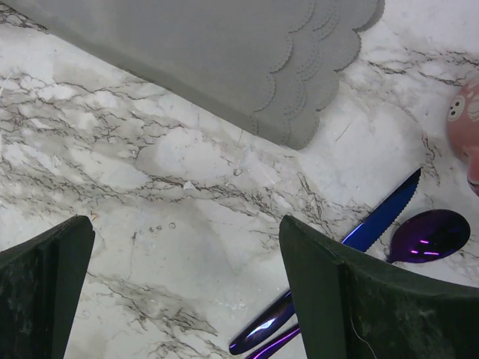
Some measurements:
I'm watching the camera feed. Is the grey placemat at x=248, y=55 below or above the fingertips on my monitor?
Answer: The grey placemat at x=248, y=55 appears above the fingertips in the image.
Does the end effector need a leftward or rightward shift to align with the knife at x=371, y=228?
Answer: I'm going with right.
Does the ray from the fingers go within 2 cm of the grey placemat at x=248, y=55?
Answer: No
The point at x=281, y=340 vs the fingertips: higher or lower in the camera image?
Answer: The point at x=281, y=340 is lower in the camera image.
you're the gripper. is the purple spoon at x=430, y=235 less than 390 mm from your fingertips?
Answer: Yes
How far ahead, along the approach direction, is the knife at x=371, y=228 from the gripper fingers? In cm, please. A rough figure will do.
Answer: 6 cm.
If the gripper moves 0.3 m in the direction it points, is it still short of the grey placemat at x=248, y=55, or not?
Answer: No
